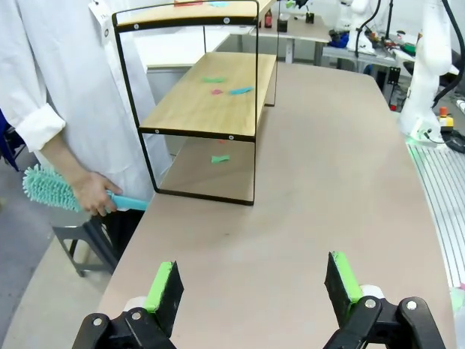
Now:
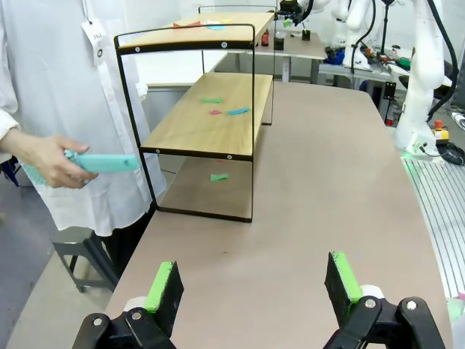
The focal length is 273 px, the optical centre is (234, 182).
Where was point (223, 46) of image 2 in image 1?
[226, 22]
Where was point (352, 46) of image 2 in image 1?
[357, 29]
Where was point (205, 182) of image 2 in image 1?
[205, 163]
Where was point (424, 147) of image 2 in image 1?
[428, 133]
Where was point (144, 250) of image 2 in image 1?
[143, 233]
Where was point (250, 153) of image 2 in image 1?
[252, 133]
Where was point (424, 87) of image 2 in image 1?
[431, 73]
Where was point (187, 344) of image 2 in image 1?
[186, 331]
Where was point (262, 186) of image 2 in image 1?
[264, 168]
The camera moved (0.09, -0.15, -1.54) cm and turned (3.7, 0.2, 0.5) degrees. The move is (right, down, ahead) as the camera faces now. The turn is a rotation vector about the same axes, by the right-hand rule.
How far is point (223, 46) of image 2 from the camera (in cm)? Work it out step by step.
Match in image 1: (226, 22)
Lens distortion: too large to triangulate
Depth by eye ≈ 32.2 cm
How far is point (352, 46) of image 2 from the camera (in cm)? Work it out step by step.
Match in image 1: (357, 29)
Lens distortion: too large to triangulate
Depth by eye ≈ 179.5 cm
